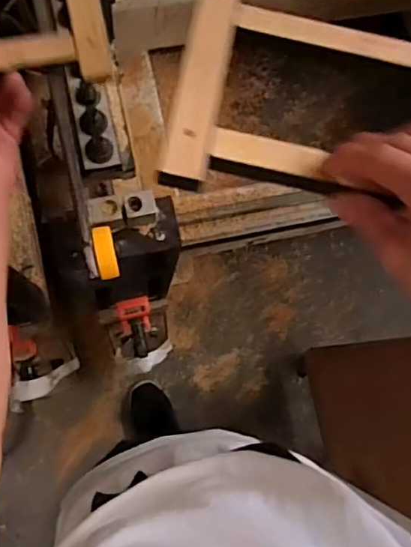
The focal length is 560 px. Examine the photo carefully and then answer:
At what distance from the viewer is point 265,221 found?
4.250 ft

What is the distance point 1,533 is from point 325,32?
1.417 m

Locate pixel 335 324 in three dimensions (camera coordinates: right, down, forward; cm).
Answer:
(38.1, 15.5, 163.7)

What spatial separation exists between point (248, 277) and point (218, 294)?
10.1cm

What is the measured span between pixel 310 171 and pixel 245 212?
0.929 meters

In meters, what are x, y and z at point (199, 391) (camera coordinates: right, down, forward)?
(-0.015, 0.325, 1.507)

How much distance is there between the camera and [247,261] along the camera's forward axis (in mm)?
1612

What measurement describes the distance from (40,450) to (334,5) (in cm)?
143.6

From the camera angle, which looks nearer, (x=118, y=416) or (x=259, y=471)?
(x=259, y=471)

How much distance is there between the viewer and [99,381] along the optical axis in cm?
146.5

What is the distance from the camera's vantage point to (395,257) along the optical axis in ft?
1.087

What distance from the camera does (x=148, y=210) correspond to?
0.560 m

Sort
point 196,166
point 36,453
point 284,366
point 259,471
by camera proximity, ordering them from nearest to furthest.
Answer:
point 196,166
point 259,471
point 36,453
point 284,366

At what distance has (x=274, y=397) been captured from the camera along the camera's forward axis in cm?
151.8

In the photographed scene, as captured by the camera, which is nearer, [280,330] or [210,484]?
[210,484]

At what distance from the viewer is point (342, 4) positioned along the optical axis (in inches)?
63.09

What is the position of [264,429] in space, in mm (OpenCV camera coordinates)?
(159, 426, 1496)

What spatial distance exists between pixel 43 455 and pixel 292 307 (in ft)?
2.504

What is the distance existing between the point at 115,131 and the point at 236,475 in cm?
42.3

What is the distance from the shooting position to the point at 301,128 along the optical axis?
1.630 metres

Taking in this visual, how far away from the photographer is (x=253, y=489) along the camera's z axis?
0.412 m

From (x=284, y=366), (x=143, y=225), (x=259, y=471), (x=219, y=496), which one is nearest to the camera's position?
(x=219, y=496)

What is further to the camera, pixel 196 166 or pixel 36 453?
pixel 36 453
